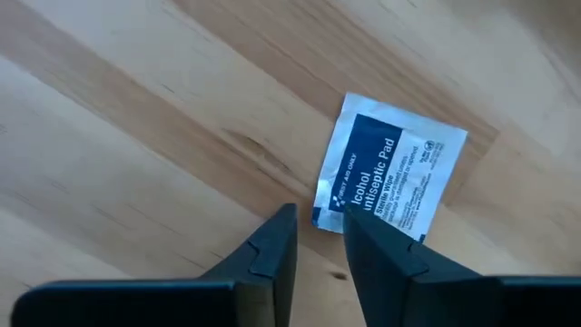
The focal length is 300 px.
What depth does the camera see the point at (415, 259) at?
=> 6.5 centimetres or so.
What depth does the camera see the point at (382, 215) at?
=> 11.6 centimetres or so.
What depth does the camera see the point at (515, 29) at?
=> 11.8 centimetres or so.
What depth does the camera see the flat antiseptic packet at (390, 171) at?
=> 11.4 centimetres or so.
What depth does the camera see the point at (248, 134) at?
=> 10.8 centimetres or so.
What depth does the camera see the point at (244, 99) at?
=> 10.6 centimetres or so.
